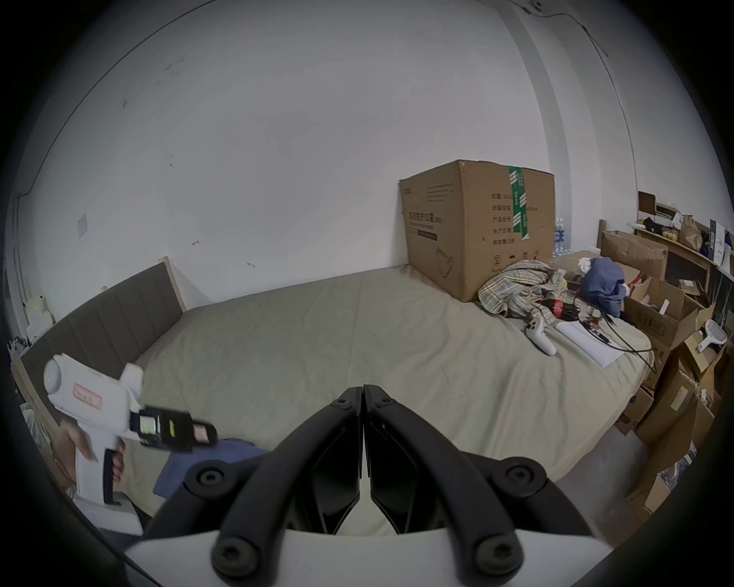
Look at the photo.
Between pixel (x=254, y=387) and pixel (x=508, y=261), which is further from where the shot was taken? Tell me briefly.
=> Looks like pixel (x=508, y=261).
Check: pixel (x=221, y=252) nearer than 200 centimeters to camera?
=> Yes
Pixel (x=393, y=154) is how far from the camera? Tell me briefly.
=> Roughly 103.5 centimeters from the viewpoint.
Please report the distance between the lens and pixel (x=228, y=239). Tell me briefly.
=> Estimated at 104.3 centimeters.
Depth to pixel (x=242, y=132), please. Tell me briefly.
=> 83.6 centimeters from the camera.
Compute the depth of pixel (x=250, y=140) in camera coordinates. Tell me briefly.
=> Estimated at 86.7 centimeters.
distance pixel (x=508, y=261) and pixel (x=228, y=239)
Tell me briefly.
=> About 137.1 centimeters, straight-line.
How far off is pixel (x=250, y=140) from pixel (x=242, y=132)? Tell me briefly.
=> Estimated: 7.8 centimeters.
